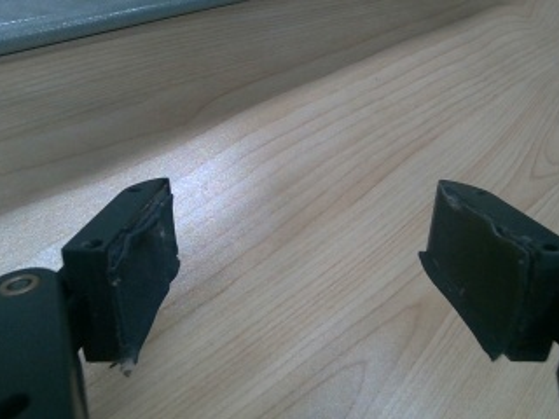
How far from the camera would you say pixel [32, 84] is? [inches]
Estimated at 5.6 inches.

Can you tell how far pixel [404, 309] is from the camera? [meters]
Close to 0.165 meters.

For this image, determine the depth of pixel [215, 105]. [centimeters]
17.0 centimeters, roughly.

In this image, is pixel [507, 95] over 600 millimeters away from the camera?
No.

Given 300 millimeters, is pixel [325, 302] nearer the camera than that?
Yes.

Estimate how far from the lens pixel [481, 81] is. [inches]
It's roughly 10.6 inches from the lens.

